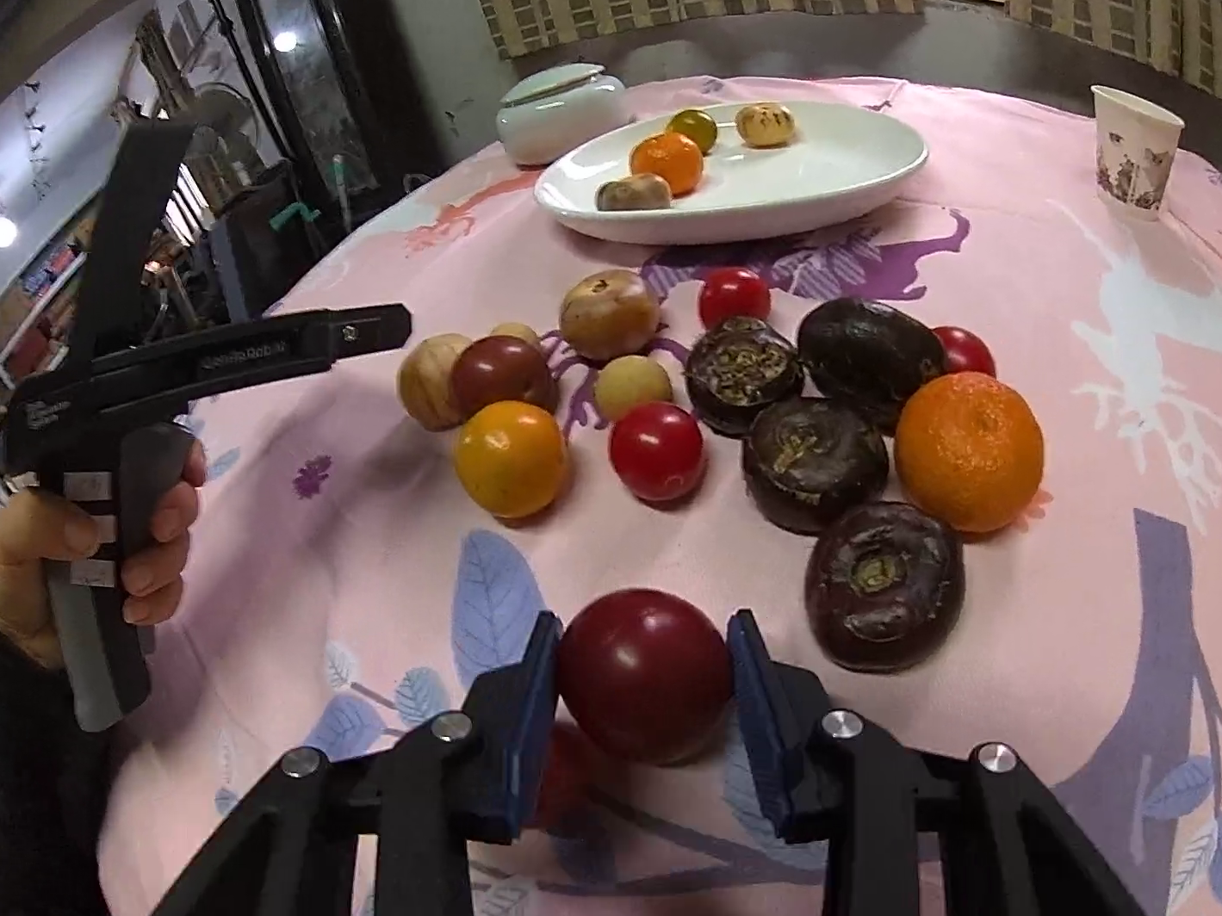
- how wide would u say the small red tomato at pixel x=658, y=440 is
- 2.8 centimeters
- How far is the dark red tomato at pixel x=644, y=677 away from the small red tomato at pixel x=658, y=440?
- 7.7 centimeters
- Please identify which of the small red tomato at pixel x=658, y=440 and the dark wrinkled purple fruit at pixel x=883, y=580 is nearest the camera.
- the dark wrinkled purple fruit
